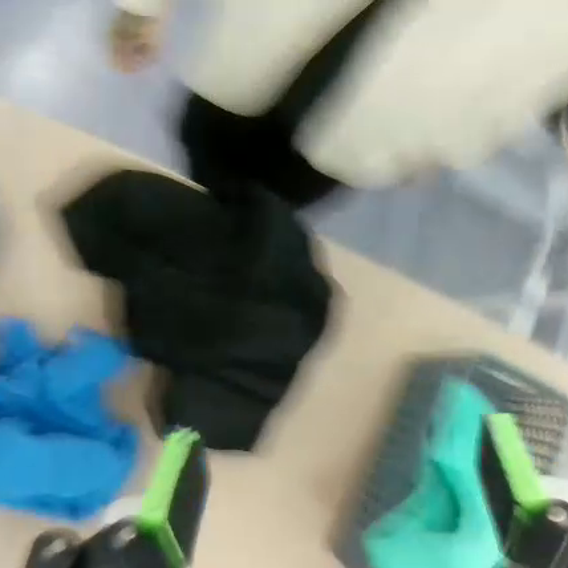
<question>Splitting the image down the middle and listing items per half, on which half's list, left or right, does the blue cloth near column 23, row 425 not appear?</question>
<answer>right</answer>
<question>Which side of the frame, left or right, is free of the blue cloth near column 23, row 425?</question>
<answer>right</answer>
